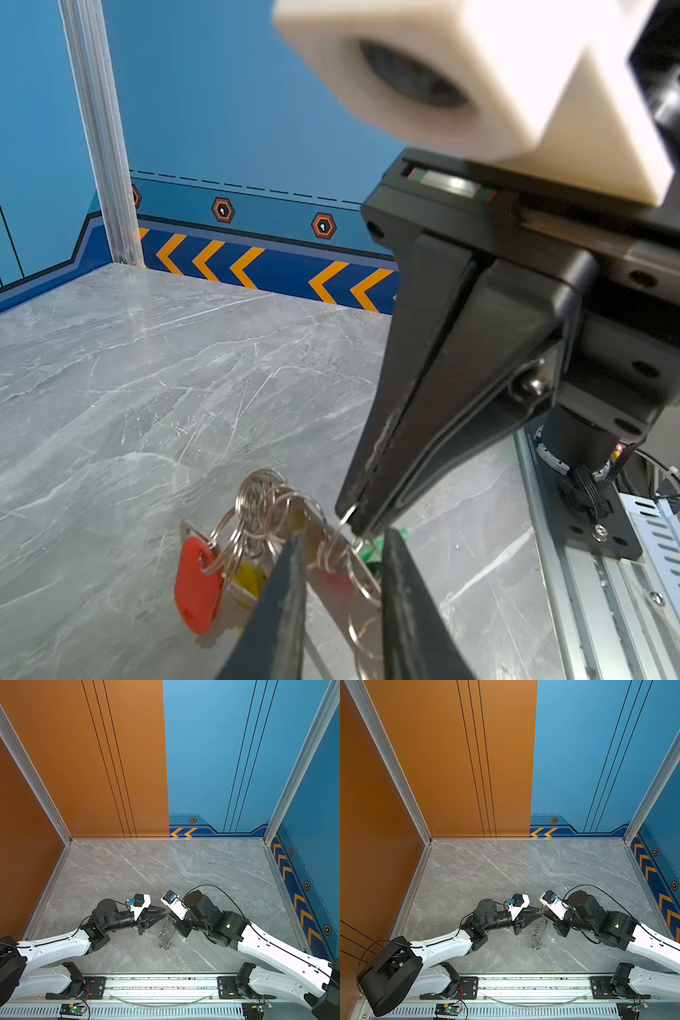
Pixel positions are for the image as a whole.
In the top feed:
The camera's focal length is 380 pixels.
Operator: Does the keys near column 197, row 582 lie on the left-hand or right-hand side of the gripper?
[A] right
[B] left
Robot: [B] left
Operator: How far from the camera would you say the keys near column 197, row 582 is?
[A] 15.3 centimeters
[B] 23.7 centimeters
Robot: [A] 15.3 centimeters
Operator: In camera terms, does the TCP go up or down to point at the keys near column 197, row 582?
[A] up
[B] down
Robot: [B] down
